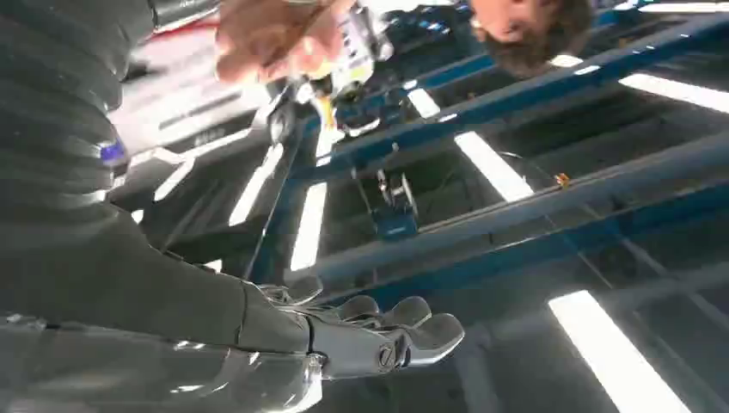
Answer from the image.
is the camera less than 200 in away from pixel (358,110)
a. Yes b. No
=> a. Yes
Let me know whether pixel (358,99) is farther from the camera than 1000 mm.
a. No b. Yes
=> b. Yes
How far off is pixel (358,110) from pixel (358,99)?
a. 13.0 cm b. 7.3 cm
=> b. 7.3 cm
